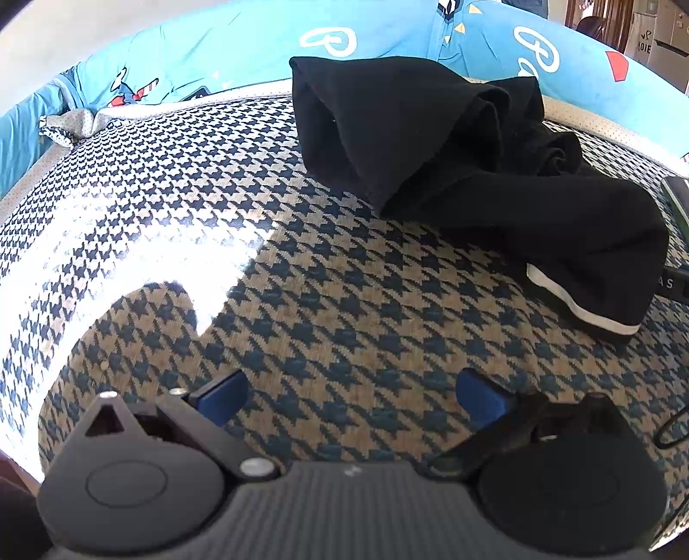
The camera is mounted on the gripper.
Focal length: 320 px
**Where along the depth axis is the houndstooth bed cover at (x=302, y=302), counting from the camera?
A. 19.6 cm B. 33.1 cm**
A

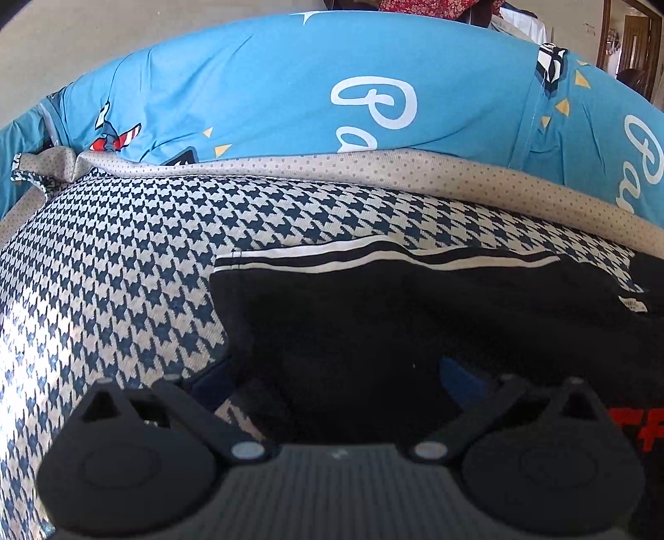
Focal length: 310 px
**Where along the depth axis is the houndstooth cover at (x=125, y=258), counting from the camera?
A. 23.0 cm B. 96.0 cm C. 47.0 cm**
A

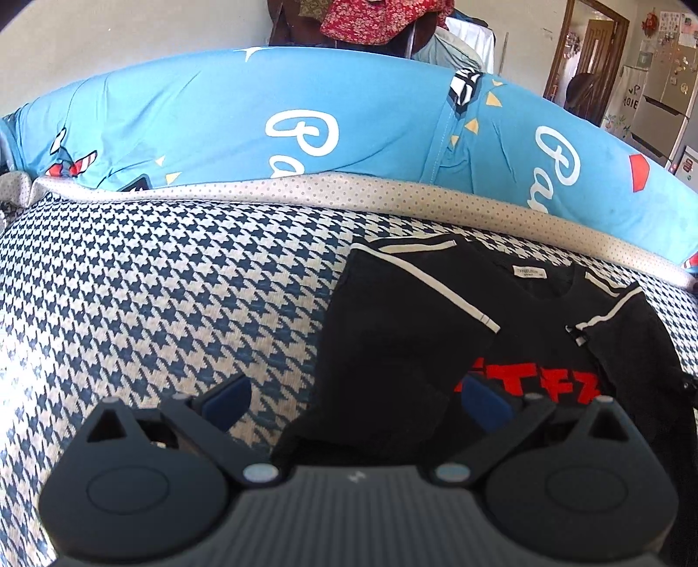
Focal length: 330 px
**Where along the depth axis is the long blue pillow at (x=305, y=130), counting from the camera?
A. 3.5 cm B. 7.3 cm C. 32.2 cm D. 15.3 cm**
C

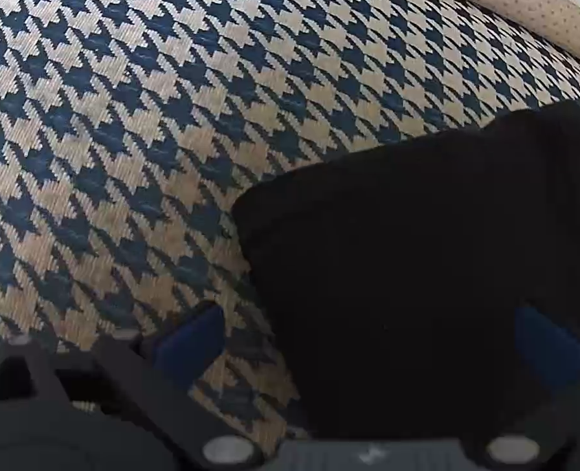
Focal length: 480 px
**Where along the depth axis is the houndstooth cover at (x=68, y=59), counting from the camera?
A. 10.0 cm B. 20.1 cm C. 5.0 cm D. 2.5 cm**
B

